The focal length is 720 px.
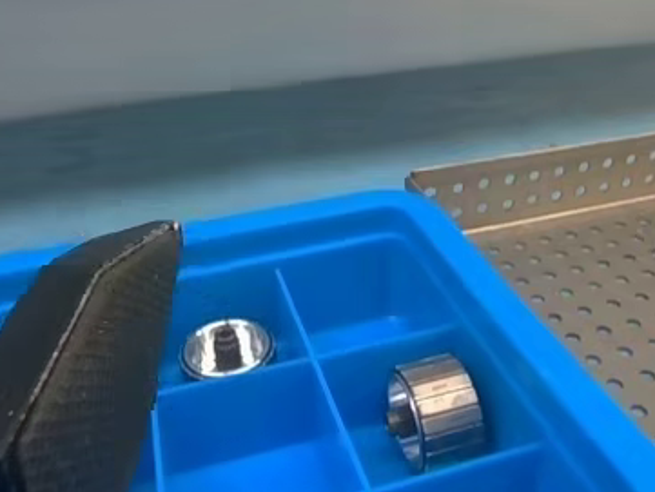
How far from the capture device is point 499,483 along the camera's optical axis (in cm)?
20.3

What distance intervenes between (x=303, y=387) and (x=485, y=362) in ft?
0.196

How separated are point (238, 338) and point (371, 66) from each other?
38.3cm

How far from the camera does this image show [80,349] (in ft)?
0.232

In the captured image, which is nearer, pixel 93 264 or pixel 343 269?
pixel 93 264

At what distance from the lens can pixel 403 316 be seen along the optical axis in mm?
287

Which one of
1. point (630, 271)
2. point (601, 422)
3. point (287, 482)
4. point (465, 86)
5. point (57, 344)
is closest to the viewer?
point (57, 344)

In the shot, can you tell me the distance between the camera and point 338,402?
246 millimetres

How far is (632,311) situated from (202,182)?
0.267 m

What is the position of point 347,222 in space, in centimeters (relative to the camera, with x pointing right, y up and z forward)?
(0.8, 1.0, 28.3)

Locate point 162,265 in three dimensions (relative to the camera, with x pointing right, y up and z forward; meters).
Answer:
(-0.022, -0.003, 0.096)

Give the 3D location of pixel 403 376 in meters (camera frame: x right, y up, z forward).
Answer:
(0.025, -0.042, 0.234)

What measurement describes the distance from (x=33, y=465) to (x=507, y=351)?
0.581ft

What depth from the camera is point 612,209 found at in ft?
1.321

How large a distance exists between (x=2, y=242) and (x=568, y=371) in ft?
1.074

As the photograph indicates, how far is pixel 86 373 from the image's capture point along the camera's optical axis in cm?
7.2

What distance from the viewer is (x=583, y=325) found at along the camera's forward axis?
31.3cm

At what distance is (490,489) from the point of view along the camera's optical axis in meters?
0.202

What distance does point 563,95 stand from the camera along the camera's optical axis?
552 millimetres

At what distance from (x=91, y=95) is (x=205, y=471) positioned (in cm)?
40.0

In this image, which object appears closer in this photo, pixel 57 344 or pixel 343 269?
pixel 57 344

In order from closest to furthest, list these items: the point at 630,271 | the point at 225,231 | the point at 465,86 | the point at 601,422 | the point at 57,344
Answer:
1. the point at 57,344
2. the point at 601,422
3. the point at 225,231
4. the point at 630,271
5. the point at 465,86

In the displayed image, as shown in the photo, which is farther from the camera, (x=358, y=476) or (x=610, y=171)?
(x=610, y=171)
